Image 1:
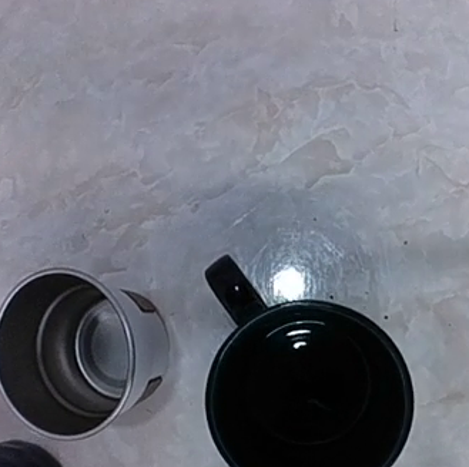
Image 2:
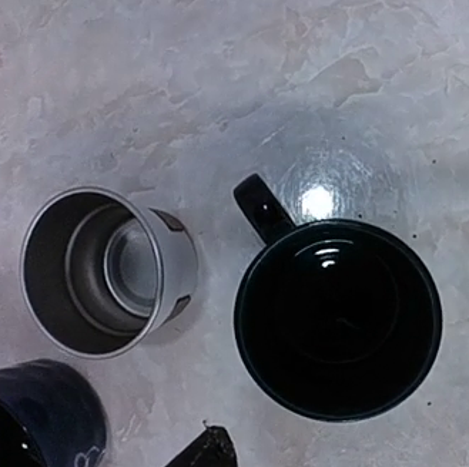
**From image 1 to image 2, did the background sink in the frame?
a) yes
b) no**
b) no

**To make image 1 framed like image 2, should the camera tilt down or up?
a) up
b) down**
b) down

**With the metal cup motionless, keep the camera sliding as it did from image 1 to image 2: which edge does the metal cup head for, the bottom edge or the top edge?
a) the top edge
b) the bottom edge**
a) the top edge

